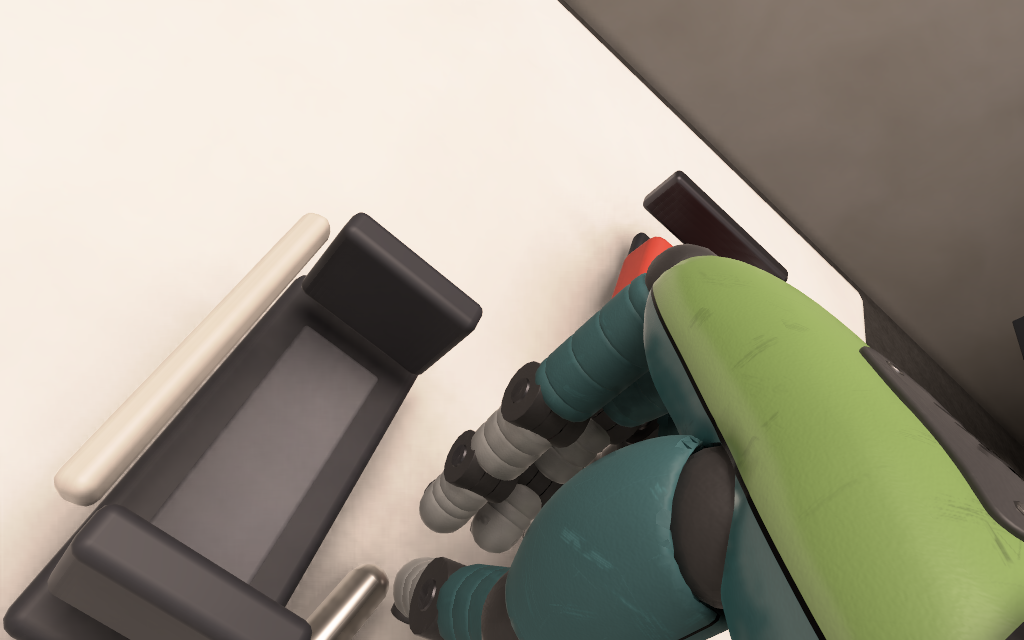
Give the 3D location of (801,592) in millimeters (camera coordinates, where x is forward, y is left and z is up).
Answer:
(76, -31, -29)

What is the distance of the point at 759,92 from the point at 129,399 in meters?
2.34

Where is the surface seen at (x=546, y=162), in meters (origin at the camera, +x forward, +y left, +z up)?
(0.371, -0.018, 0.083)

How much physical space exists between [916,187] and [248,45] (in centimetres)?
241.7

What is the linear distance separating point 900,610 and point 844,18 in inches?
90.58

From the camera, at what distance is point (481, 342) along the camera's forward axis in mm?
281

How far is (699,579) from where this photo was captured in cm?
9.4

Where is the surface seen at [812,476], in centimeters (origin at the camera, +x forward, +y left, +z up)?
(8.3, -3.5, -1.8)

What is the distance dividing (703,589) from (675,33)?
2309 millimetres

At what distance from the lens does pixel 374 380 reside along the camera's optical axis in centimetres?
21.7

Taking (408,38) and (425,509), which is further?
(408,38)

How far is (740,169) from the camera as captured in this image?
2.38m

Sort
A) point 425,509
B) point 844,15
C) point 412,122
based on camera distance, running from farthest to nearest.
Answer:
point 844,15 → point 412,122 → point 425,509

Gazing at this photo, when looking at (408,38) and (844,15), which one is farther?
(844,15)

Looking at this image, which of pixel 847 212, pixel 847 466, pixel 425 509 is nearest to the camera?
pixel 847 466

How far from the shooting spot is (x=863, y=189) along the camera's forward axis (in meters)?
2.29

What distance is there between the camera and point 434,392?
0.26 m

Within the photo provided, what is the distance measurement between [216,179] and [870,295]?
2.68 m

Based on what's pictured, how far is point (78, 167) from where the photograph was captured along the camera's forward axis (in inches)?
8.48

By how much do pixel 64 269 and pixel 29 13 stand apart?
9.7cm

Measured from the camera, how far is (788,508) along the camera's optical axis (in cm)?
8.2

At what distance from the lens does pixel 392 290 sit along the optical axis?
0.632ft

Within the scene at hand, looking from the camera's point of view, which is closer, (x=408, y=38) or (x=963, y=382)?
(x=408, y=38)
